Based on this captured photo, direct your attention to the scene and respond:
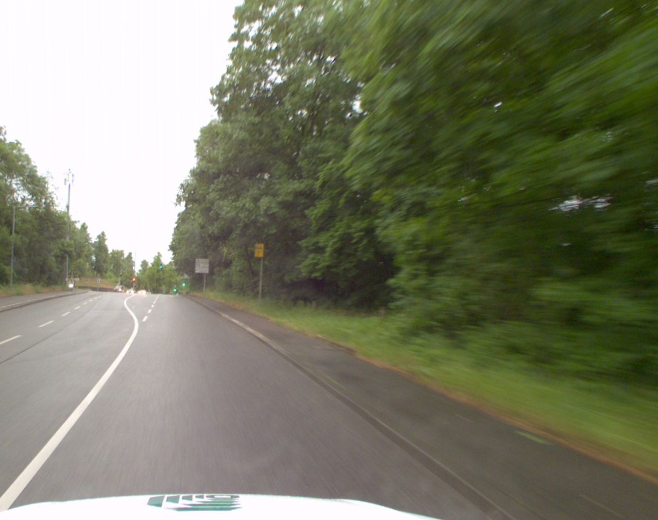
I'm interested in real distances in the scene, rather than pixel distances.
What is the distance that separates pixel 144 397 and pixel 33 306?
26.3m

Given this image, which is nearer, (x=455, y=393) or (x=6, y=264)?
(x=455, y=393)

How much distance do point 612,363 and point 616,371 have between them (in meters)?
0.19

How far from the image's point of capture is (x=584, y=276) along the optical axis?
9832 mm

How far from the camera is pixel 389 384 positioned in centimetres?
807

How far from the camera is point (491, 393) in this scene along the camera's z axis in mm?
6890

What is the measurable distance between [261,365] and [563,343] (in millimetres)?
4506

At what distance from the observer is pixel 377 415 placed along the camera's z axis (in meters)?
6.26

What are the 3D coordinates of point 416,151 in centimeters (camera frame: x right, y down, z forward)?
(134, -183, 1045)

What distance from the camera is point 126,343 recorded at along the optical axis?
42.0ft

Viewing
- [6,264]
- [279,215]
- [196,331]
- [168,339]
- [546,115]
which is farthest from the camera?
[6,264]

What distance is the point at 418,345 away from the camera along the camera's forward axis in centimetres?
1069

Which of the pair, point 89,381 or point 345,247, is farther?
point 345,247

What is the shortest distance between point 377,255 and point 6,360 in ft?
58.0

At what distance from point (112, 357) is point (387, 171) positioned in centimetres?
619

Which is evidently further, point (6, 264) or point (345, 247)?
point (6, 264)

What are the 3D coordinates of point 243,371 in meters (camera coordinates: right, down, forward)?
(-1.46, 1.83, 9.28)

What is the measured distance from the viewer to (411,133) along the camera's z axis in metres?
10.4

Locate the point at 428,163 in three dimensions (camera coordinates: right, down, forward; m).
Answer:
(1.73, -1.81, 11.72)

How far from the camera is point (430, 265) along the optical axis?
13090mm

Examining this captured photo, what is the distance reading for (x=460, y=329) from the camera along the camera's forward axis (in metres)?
10.4

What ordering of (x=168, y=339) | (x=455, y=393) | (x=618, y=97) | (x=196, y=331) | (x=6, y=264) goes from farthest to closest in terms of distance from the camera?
(x=6, y=264), (x=196, y=331), (x=168, y=339), (x=455, y=393), (x=618, y=97)

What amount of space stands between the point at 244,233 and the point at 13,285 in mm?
33477
